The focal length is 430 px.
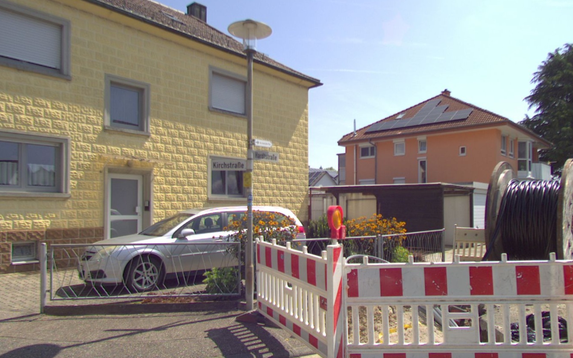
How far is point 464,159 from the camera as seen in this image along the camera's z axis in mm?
28651

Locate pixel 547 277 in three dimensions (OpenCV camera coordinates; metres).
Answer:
(6.06, 2.22, 9.65)

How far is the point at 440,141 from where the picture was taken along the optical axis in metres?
29.9

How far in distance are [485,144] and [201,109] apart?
2108cm

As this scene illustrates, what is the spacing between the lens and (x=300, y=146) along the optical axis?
57.1 feet

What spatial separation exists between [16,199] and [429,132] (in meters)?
25.7

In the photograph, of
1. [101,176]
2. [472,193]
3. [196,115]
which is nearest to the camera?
[101,176]

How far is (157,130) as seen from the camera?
41.5ft

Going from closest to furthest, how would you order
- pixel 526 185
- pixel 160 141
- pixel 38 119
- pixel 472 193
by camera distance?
pixel 38 119, pixel 160 141, pixel 472 193, pixel 526 185

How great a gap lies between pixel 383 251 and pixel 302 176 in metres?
9.59

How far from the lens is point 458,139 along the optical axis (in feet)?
95.3

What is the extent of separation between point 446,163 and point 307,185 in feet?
51.5

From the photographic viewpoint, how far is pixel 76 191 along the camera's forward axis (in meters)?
10.9

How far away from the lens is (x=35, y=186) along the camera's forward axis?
34.3 feet

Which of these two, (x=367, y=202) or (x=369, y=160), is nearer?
(x=367, y=202)

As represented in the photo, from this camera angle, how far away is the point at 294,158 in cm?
1713

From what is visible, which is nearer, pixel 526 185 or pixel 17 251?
pixel 17 251

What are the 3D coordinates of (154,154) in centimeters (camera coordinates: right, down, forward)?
(-383, -67, 1258)

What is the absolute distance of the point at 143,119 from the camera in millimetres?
12375

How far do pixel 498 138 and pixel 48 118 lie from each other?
85.8ft

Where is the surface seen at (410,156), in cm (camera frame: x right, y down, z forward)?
(916, -160, 3137)

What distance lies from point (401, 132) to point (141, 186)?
23167 millimetres

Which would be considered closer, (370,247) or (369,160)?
(370,247)
